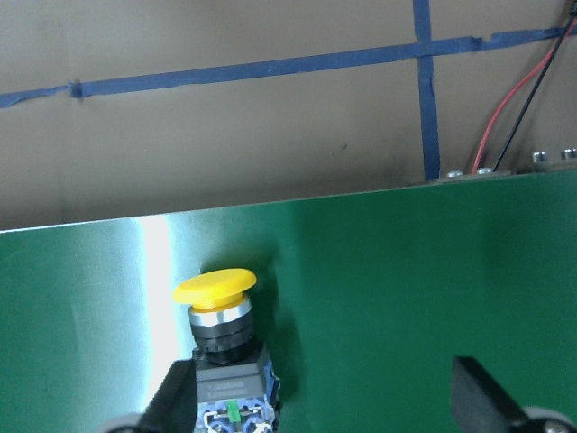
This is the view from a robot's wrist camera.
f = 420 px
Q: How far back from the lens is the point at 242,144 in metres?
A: I'd say 0.283 m.
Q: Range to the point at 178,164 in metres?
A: 0.288 m, roughly.
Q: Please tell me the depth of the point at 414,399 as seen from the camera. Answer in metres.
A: That's 0.210 m.
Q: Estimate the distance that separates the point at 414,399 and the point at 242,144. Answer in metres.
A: Roughly 0.184 m.
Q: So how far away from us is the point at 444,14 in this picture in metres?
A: Roughly 0.268 m.
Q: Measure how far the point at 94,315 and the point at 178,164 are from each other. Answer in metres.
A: The distance is about 0.112 m.
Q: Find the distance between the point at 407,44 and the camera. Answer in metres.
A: Roughly 0.271 m from the viewpoint.
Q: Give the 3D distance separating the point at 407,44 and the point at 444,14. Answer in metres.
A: Straight line: 0.029 m.
